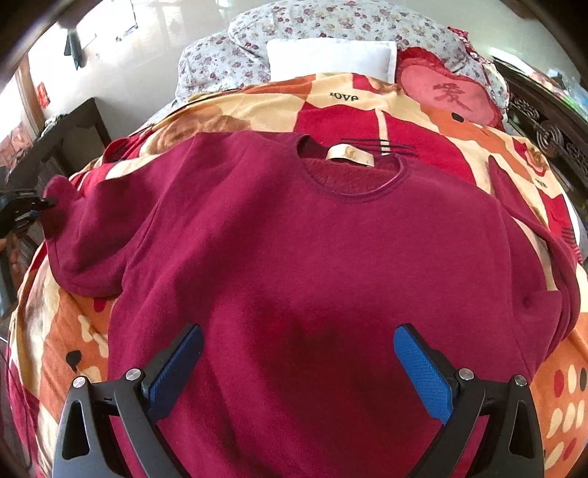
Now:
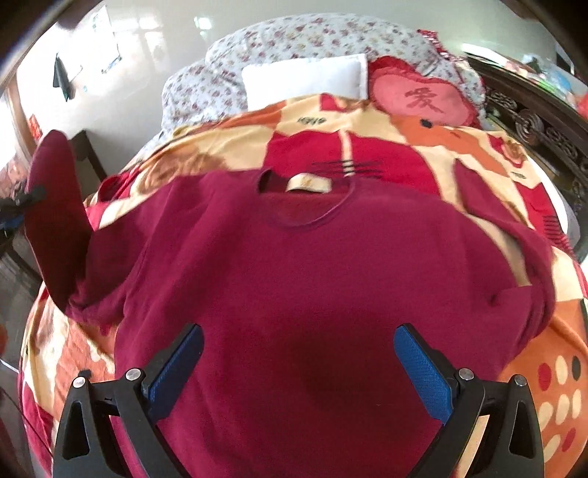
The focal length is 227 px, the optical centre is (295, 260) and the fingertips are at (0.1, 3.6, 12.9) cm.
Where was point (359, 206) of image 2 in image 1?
[413, 184]
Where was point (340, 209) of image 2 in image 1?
[395, 184]
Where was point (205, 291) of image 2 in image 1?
[229, 264]
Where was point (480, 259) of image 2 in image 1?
[518, 258]
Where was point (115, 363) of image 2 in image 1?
[110, 346]
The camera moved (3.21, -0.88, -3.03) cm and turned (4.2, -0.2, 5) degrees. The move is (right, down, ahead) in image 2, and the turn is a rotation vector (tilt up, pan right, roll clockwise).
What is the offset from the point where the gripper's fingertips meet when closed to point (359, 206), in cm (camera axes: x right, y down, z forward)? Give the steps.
In image 1: (413, 184)
Lens distortion: too large to triangulate
Estimated depth ≈ 19.1 cm
Right of the camera ≈ 5.7 cm
Down from the camera ≈ -4.8 cm
Offset = (right, down, depth) − fingertips = (5.7, -4.8, 19.1) − (0.1, 3.6, 12.9) = (5.6, -8.4, 6.2) cm
Between the fingers? no
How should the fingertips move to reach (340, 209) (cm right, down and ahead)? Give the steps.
In image 1: (395, 184)
Lens distortion: too large to triangulate
Estimated depth ≈ 19.0 cm
Right of the camera ≈ 3.9 cm
Down from the camera ≈ -4.5 cm
Offset = (right, down, depth) − fingertips = (3.9, -4.5, 19.0) − (0.1, 3.6, 12.9) = (3.8, -8.1, 6.1) cm
Between the fingers? no
